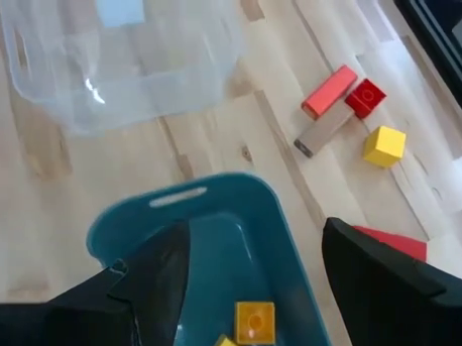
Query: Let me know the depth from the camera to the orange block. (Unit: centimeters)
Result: 27.5 centimetres.
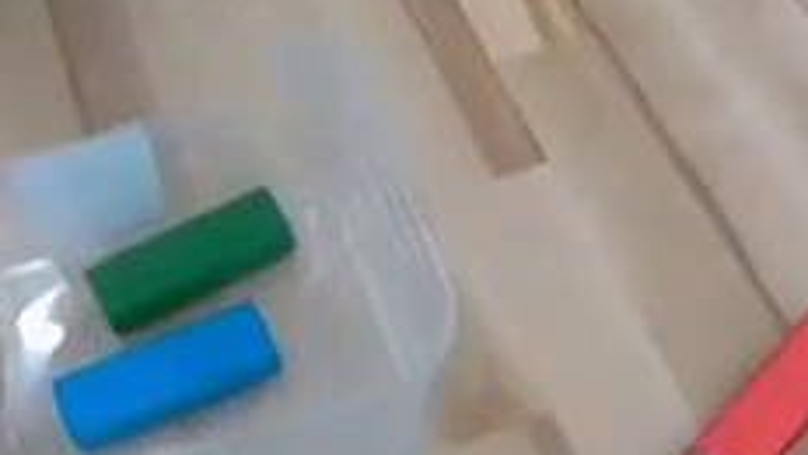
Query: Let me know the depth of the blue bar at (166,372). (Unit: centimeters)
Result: 39.1 centimetres.
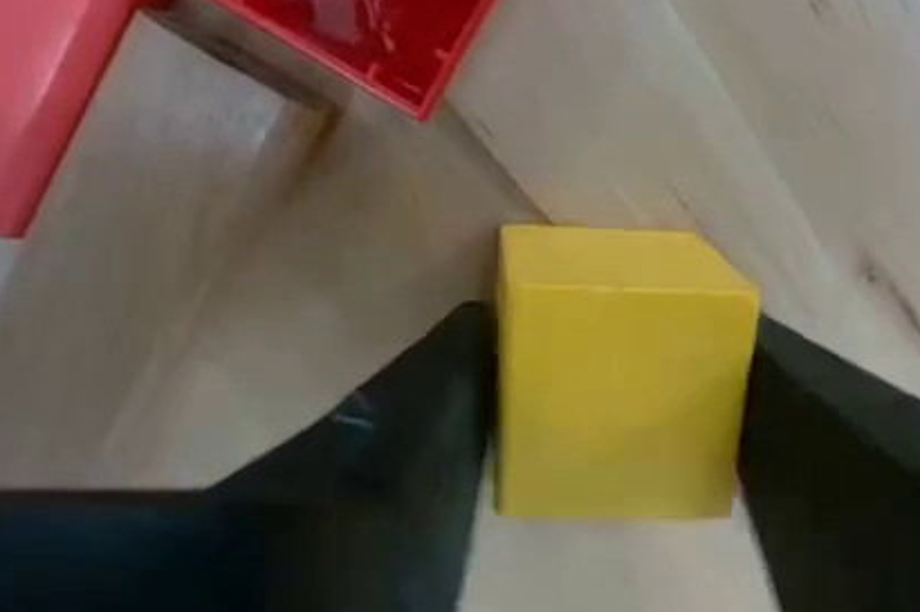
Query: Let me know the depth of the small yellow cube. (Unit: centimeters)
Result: 8.6 centimetres.
